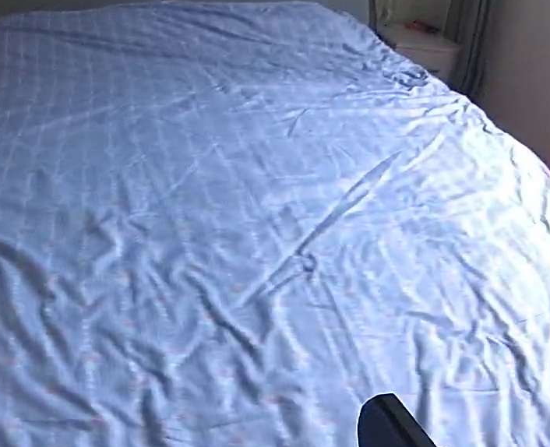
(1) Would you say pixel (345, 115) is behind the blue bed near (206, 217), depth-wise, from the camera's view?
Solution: Yes.
